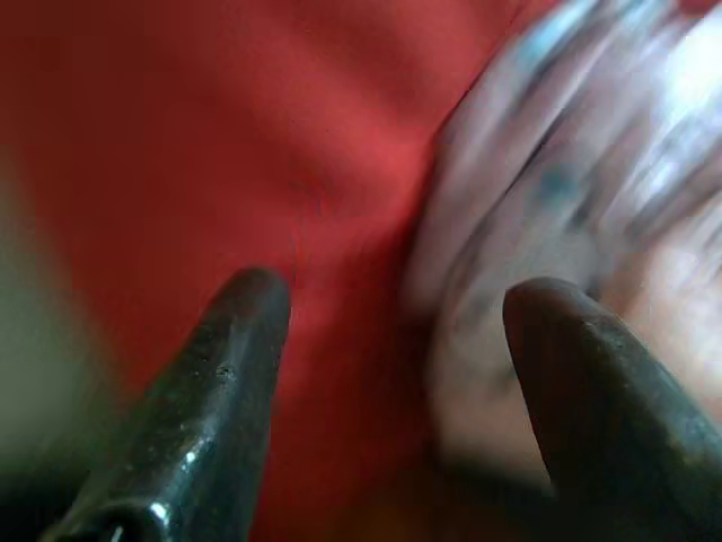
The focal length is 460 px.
Prompt: Camera-wise, the spot at pixel x=517, y=329 or the spot at pixel x=218, y=309, which is closer?
Response: spot at pixel x=218, y=309

Prompt: How far does the spot at pixel x=522, y=331 lie from the point of view of this shot? (in millimetres) Number only.
Response: 95

Prompt: Say the depth of the spot at pixel x=557, y=378. (in millimetres) Number only.
Response: 79

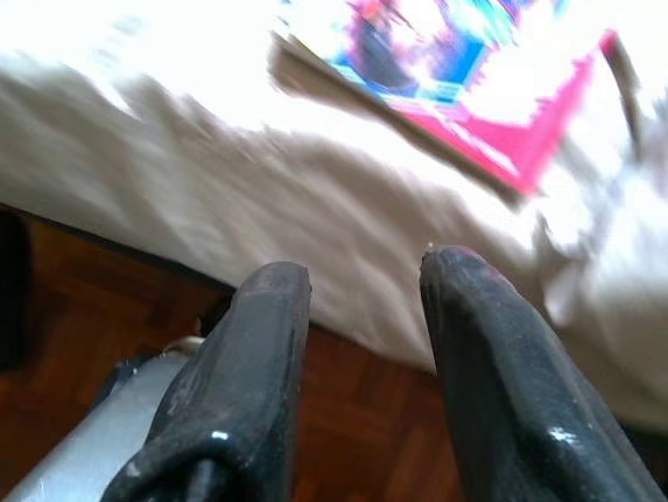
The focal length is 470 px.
Prompt: Camera-wise, the spot at pixel x=564, y=19 or the spot at pixel x=19, y=298, which is closer?
Response: spot at pixel x=564, y=19

Prompt: How far does the comic book near x=451, y=56 lie from the point of view of this shot? (in millimetres) Number only.
Response: 225

Prompt: Say the depth of the spot at pixel x=486, y=336. (in millimetres) Number only.
Response: 65

